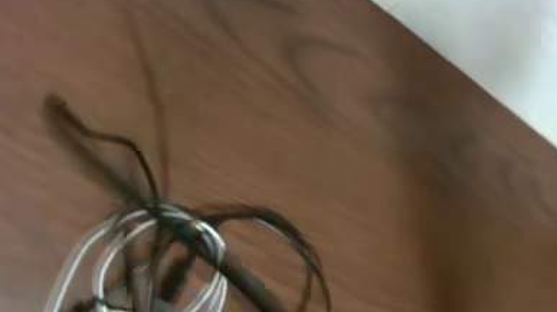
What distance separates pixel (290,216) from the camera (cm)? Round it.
45
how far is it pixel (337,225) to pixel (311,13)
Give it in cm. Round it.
22
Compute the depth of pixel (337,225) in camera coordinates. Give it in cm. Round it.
47
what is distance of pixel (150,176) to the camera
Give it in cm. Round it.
39
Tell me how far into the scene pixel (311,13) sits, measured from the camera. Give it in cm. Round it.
48
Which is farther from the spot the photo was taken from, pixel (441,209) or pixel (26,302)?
pixel (441,209)
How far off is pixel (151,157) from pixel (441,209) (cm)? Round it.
34
